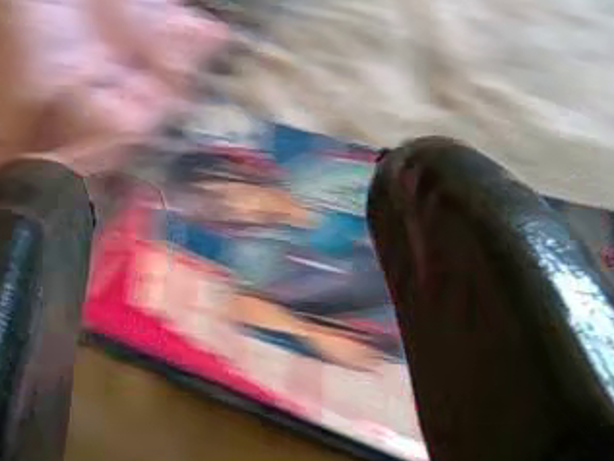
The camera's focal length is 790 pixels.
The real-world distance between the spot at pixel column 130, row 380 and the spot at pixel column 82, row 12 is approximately 0.198 m.
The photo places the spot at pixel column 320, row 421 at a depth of 0.281 m.
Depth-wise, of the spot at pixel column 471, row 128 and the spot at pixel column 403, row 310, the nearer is the spot at pixel column 403, row 310.
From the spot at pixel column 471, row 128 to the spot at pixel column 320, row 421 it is 0.197 m.
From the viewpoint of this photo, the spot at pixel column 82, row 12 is 0.391 m away.
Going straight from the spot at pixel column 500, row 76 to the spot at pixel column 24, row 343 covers 0.421 m.
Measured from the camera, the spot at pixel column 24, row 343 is 0.060 m away.
